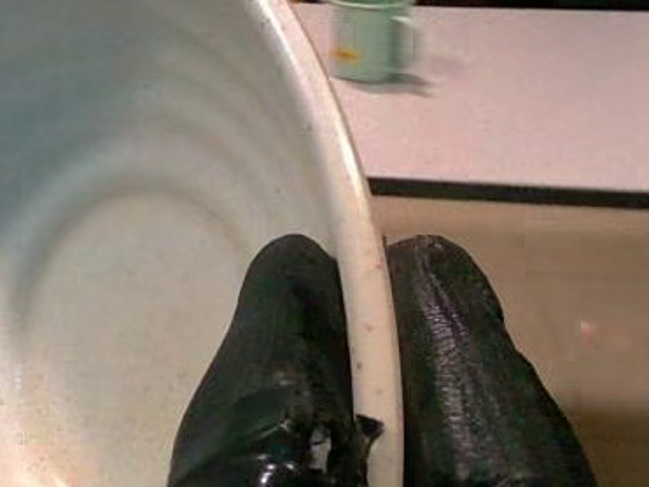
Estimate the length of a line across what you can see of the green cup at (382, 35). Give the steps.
Real size ≈ 9.3 cm
Endpoints: (332, 37), (416, 35)
Size in the image = √((416 − 332)² + (37 − 35)²) = 84 px
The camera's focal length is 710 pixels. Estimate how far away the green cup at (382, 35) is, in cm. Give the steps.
Distance = focal length × real size ÷ size in the image = 710 × 9.3 ÷ 84 = 78.6 cm
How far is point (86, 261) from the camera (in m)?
0.139
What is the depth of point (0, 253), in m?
0.146
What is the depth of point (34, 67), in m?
0.131
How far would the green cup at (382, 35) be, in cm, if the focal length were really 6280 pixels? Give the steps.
Distance = focal length × real size ÷ size in the image = 6280 × 9.3 ÷ 84 = 695.3 cm
